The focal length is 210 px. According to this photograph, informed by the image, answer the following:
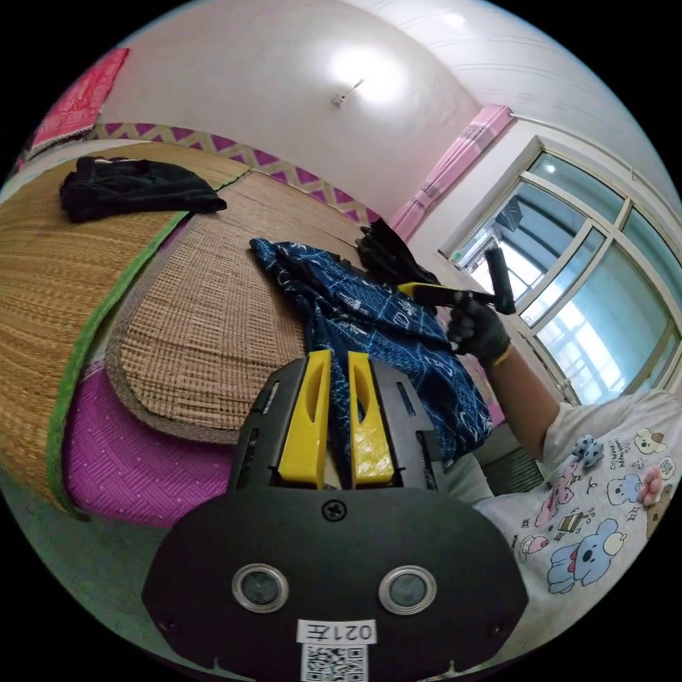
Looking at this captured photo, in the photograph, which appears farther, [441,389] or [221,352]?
[441,389]

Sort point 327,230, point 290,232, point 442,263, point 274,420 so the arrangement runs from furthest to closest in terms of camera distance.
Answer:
point 442,263
point 327,230
point 290,232
point 274,420

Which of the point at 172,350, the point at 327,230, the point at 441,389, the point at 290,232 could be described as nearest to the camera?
the point at 172,350

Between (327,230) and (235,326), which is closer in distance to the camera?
(235,326)

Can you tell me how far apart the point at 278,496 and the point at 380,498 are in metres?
0.029

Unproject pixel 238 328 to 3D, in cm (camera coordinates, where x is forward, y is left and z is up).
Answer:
(24.4, 12.9, 1.7)

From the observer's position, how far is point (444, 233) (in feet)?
5.698

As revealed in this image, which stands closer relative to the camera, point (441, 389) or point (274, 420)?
point (274, 420)

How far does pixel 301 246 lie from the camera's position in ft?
1.638

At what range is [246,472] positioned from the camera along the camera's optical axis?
0.194 feet

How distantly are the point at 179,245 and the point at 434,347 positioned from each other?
65.0 cm

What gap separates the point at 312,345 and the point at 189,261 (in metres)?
0.237

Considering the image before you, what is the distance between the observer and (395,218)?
2037 mm

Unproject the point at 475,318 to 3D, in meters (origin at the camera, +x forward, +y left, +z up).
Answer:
(0.315, -0.231, 0.042)

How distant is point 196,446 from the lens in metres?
0.138

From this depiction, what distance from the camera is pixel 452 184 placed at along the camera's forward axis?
1641mm

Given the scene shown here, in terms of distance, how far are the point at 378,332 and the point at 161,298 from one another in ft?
1.242

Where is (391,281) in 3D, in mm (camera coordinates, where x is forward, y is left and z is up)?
(794, -198, 238)

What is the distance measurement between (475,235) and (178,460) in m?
2.396

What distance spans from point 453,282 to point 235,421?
6.145 feet

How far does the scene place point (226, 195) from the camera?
0.563 meters

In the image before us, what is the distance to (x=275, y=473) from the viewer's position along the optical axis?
0.060 meters

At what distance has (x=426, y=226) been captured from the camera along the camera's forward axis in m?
1.902
